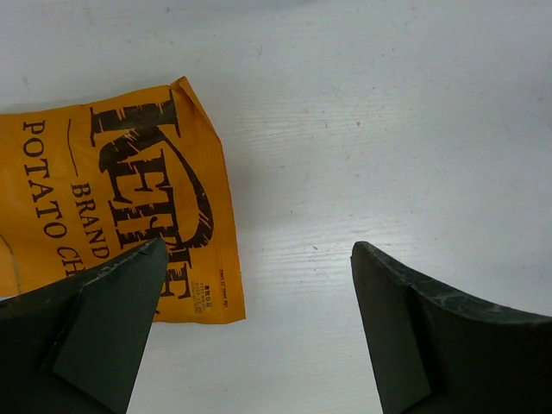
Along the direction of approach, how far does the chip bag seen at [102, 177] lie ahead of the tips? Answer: Approximately 0.067 m.
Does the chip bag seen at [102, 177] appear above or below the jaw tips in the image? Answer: Above.
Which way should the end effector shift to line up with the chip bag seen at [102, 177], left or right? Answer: Left.
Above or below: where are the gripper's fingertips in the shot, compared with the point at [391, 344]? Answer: Above.
